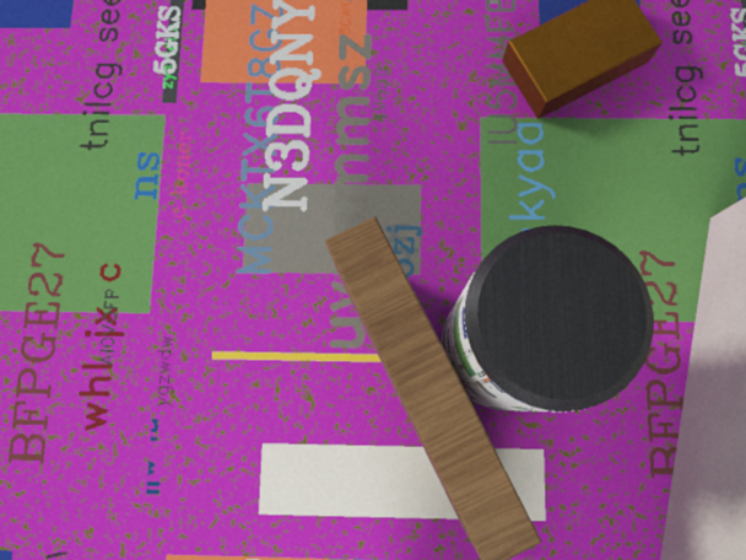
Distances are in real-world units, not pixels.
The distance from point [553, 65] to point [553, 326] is 18 cm.
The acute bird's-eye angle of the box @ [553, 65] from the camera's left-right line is 28°.
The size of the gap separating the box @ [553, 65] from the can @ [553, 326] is 10 cm.
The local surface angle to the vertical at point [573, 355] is 90°.
